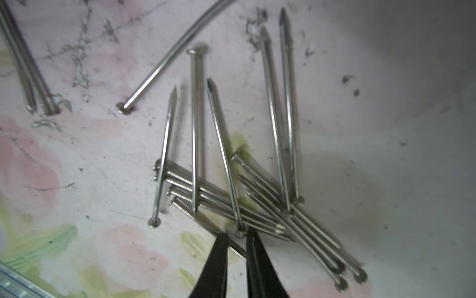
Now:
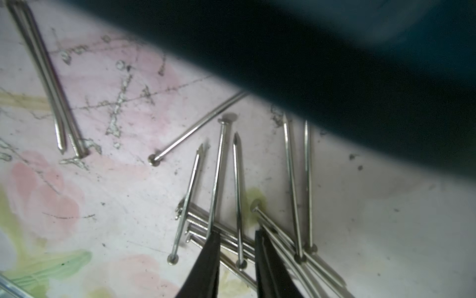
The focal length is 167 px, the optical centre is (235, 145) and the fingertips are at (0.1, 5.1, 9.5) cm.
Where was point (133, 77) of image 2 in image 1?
[93, 11]
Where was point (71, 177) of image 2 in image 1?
[45, 142]
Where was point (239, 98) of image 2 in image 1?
[209, 19]
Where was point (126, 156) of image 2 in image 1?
[97, 110]
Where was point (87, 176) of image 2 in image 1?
[61, 139]
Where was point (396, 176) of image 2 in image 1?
[400, 100]
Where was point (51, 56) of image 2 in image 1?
out of view
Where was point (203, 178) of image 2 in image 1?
[179, 127]
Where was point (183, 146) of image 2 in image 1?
[155, 90]
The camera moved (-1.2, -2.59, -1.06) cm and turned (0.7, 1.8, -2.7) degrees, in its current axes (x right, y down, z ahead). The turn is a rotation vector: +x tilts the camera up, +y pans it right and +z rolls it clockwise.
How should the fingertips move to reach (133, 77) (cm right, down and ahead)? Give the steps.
Match in image 1: (93, 11)
Lens distortion: small
Without the rotation = (93, 11) rotated by (-0.7, -1.8, 2.7) degrees = (92, 4)
Parallax in y = 4 − 77 = -73 px
Pixels from centre = 4 − 145 = -141 px
Depth = (focal length × move down − pixels from centre × move ahead) ÷ parallax = (167 × (-2.59) − (-141) × (-1.06)) ÷ (-73) = (-432.53 − 149.46) ÷ (-73) = -581.99 ÷ (-73) = 8.0 cm
Right of the camera ≈ -4.9 cm
Down from the camera ≈ -3.0 cm
Offset = (right, down, depth) − fingertips = (-4.9, -3.0, 8.0) − (0.1, 5.1, 9.5) = (-5.0, -8.1, -1.5) cm
Between the fingers? no
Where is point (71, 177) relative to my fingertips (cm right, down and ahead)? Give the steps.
Match in image 1: (45, 142)
Lens distortion: small
Without the rotation = (45, 142) rotated by (-0.7, -1.8, 2.7) degrees = (33, 135)
Parallax in y = 135 − 177 = -42 px
Pixels from centre = 135 − 145 = -10 px
Depth = (focal length × move down − pixels from centre × move ahead) ÷ parallax = (167 × (-2.59) − (-10) × (-1.06)) ÷ (-42) = (-432.53 − 10.6) ÷ (-42) = -443.13 ÷ (-42) = 10.6 cm
Right of the camera ≈ -10.5 cm
Down from the camera ≈ 1.9 cm
Offset = (right, down, depth) − fingertips = (-10.5, 1.9, 10.6) − (0.1, 5.1, 9.5) = (-10.6, -3.2, 1.1) cm
Between the fingers? no
